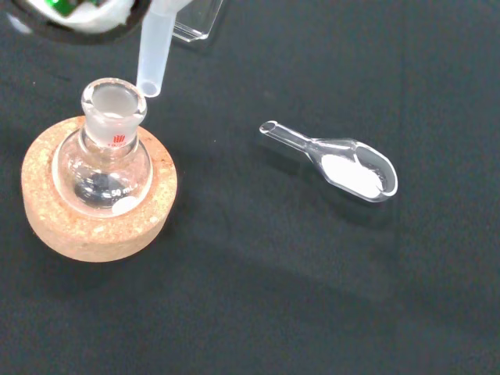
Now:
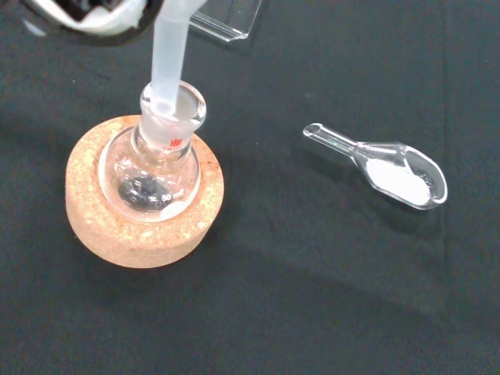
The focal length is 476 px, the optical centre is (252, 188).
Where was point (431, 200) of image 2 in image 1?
[382, 193]
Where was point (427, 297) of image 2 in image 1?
[376, 285]
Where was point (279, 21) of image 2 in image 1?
[240, 21]
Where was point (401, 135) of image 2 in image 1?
[357, 131]
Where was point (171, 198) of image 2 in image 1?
[121, 193]
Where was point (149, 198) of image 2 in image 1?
[102, 194]
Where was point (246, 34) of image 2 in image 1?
[206, 35]
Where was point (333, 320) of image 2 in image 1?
[284, 308]
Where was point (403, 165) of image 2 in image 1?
[354, 160]
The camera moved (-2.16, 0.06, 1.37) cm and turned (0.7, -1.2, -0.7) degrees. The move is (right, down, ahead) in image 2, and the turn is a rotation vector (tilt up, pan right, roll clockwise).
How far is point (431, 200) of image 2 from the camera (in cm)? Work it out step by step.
Match in image 1: (382, 193)
Lens distortion: small
Corrected for the turn = (382, 193) rotated by (-0.7, 1.2, 0.7) degrees = (393, 201)
Disparity in x = 393 - 431 = -38 px
Pixels from centre = 393 - 252 = 141 px
Depth = (focal length * move right - pixels from centre * move ahead) / disparity = (476 * (-2.16) - 141 * 1.37) / (-38) = (-1028.16 - 193.17) / (-38) = -1221.33 / (-38) = 32.1 cm
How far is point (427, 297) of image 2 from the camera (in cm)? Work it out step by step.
Match in image 1: (376, 285)
Lens distortion: small
Corrected for the turn = (376, 285) rotated by (-0.7, 1.2, 0.7) degrees = (386, 293)
Disparity in x = 386 - 427 = -41 px
Pixels from centre = 386 - 252 = 134 px
Depth = (focal length * move right - pixels from centre * move ahead) / disparity = (476 * (-2.16) - 134 * 1.37) / (-41) = (-1028.16 - 183.58) / (-41) = -1211.74 / (-41) = 29.6 cm
